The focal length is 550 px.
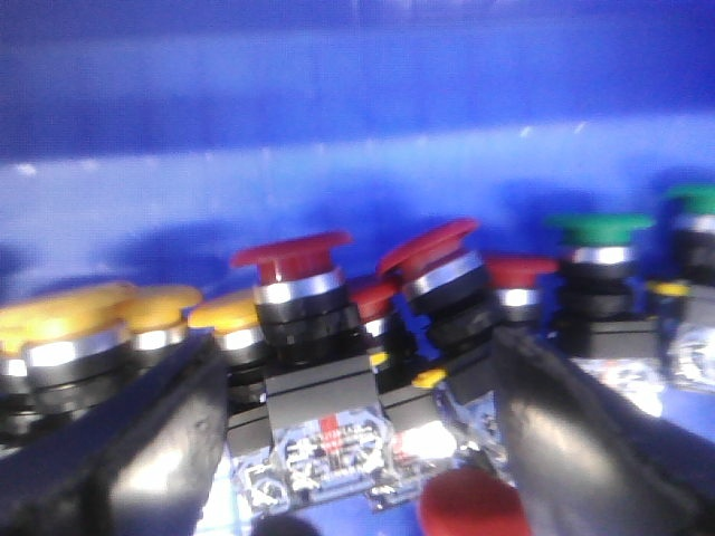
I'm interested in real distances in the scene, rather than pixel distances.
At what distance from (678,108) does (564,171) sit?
0.196ft

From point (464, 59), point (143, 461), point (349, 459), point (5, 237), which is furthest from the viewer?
point (464, 59)

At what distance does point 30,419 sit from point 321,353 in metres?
0.096

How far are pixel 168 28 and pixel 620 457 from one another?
0.210m

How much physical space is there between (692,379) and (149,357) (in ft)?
0.641

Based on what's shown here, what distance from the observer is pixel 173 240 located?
212 mm

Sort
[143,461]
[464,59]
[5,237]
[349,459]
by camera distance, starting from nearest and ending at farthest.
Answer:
[143,461]
[349,459]
[5,237]
[464,59]

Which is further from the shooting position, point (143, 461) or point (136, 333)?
point (136, 333)

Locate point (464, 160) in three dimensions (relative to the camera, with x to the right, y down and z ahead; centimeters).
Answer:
(4.4, -3.4, 22.7)

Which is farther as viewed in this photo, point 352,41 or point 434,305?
point 352,41

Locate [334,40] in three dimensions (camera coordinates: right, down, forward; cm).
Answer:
(-1.0, -8.2, 22.2)

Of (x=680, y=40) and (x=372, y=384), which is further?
(x=680, y=40)

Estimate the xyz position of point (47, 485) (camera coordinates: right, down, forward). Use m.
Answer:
(-0.034, 0.027, 0.061)

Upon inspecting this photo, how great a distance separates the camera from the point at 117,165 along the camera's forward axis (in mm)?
212

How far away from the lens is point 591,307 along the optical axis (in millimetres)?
201

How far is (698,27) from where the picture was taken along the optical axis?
0.791ft

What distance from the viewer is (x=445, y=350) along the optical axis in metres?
0.175

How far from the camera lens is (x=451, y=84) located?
0.749 feet

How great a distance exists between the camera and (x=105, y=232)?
20.9 cm

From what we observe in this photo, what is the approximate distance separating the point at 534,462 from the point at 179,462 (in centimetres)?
5.9

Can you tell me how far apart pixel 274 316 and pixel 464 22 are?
0.147m

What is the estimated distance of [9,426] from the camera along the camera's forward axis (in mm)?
178

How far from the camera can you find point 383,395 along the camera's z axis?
0.194 meters
